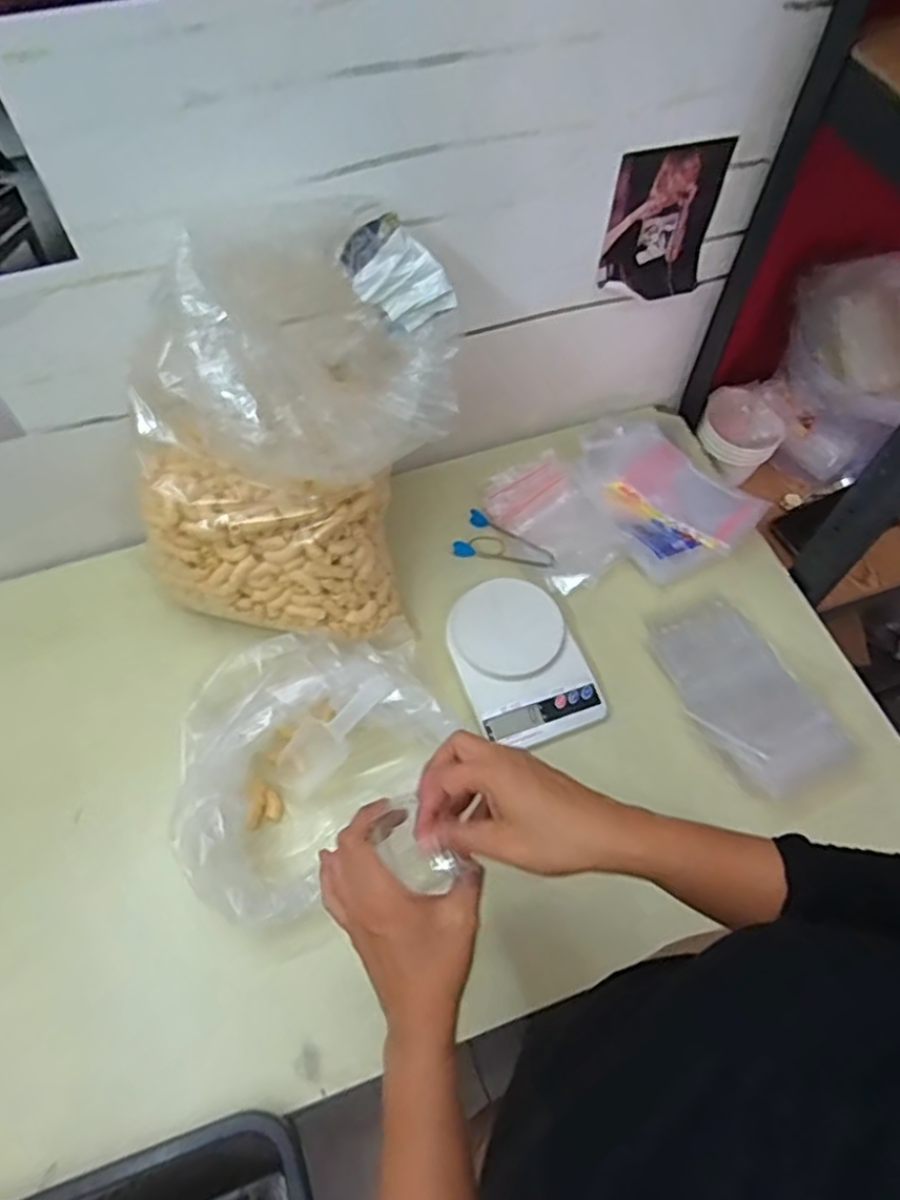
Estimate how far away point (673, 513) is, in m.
0.85
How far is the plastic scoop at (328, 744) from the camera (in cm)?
70.0
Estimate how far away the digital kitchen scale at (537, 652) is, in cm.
75.8
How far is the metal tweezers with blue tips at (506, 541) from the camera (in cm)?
83.9
